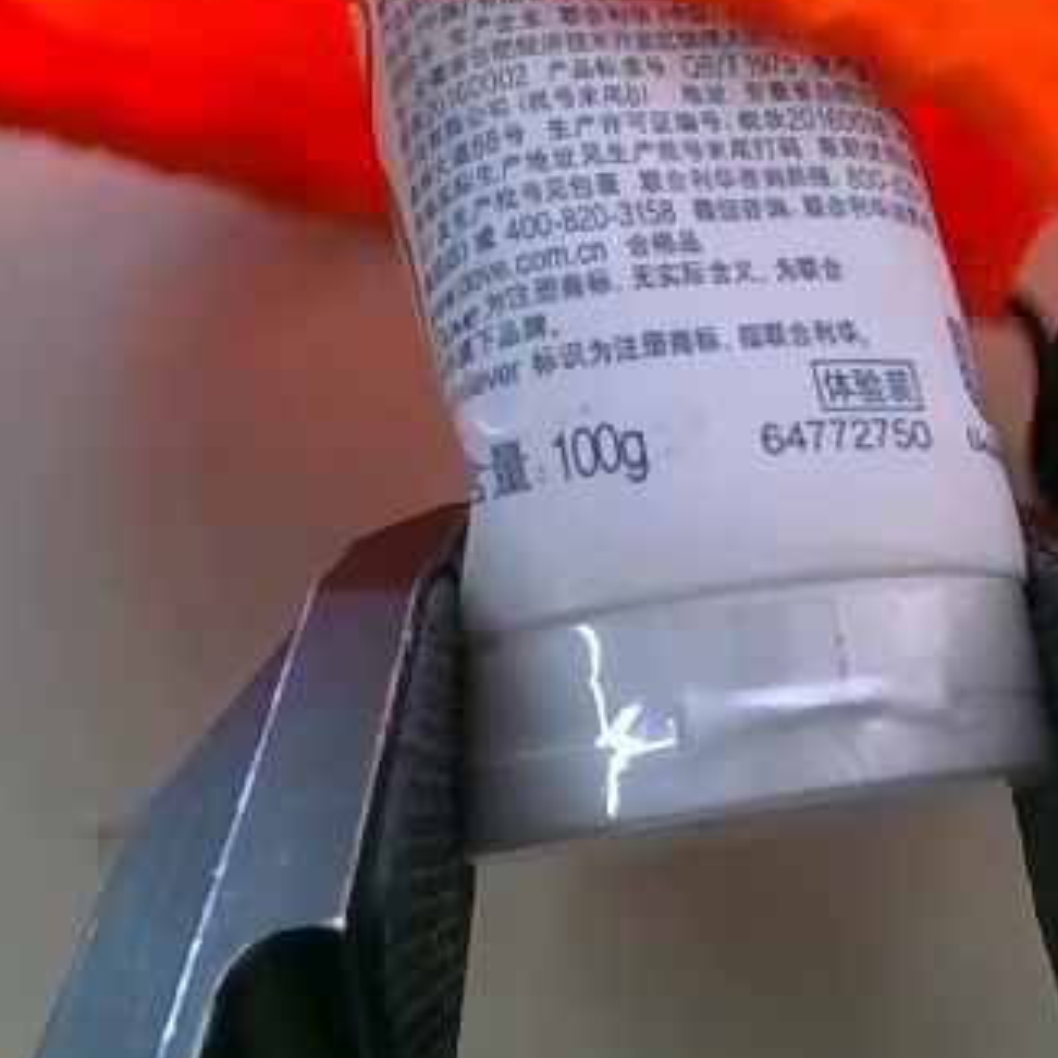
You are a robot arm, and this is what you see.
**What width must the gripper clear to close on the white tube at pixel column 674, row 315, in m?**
0.035 meters

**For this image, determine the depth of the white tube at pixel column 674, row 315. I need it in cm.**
7.9 centimeters

